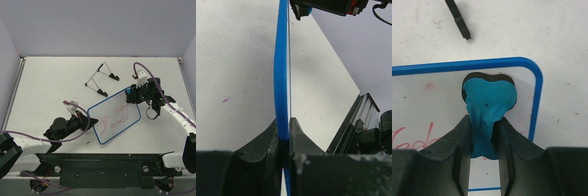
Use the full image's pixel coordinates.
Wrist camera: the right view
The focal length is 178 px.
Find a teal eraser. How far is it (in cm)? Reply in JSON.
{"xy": [489, 96], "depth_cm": 11.6}
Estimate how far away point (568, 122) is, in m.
0.260
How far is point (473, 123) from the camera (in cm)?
12.3
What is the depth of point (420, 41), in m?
0.310
